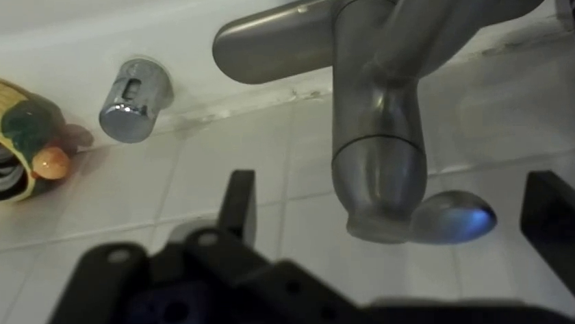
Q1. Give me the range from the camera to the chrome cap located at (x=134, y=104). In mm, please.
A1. 383 millimeters

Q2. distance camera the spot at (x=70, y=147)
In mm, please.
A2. 496 millimeters

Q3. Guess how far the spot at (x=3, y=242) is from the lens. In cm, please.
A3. 45.7 centimeters

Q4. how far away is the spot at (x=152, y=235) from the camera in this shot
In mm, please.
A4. 390 millimeters

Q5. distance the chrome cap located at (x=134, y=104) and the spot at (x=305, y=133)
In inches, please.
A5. 5.3 inches

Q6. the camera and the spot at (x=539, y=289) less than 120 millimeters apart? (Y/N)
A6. N

